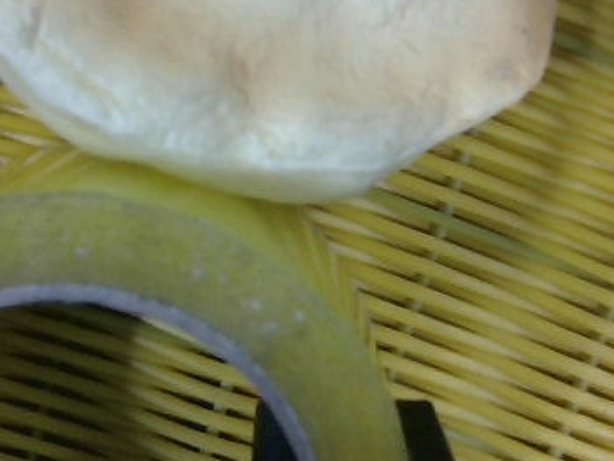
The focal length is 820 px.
how much farther the spot at pixel x=32, y=449 is than the spot at pixel x=364, y=63	5 centimetres
measured depth of the spot at pixel x=269, y=135	13 centimetres
the spot at pixel x=251, y=9 ↔ the spot at pixel x=148, y=267 distance	4 centimetres
camera depth of the spot at pixel x=74, y=130	12 centimetres
depth reading for the spot at pixel x=148, y=267	12 centimetres
the spot at pixel x=251, y=9 distance from viewpoint	13 centimetres
line length the spot at pixel x=200, y=284 to the spot at pixel x=74, y=130	3 centimetres
